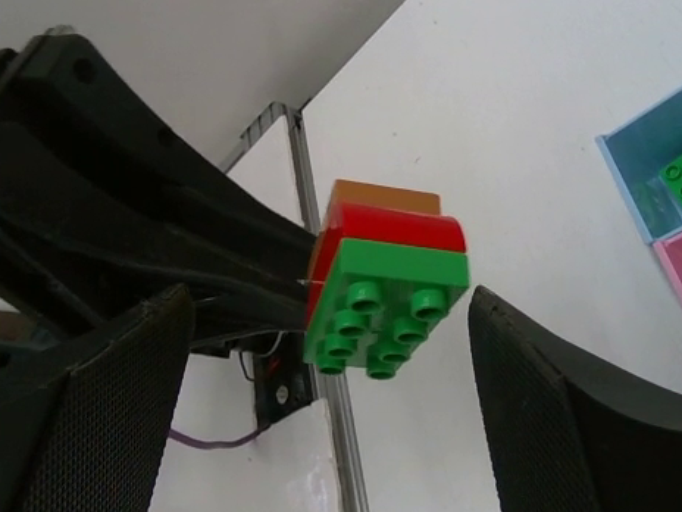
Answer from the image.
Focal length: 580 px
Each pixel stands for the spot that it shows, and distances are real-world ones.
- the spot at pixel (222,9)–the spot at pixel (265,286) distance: 58 centimetres.
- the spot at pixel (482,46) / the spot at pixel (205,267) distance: 44 centimetres.
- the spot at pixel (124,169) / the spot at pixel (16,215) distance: 4 centimetres.
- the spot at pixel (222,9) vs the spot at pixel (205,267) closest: The spot at pixel (205,267).
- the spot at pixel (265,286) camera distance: 19 centimetres.
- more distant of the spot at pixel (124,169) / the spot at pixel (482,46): The spot at pixel (482,46).
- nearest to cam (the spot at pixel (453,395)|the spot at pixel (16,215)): The spot at pixel (16,215).
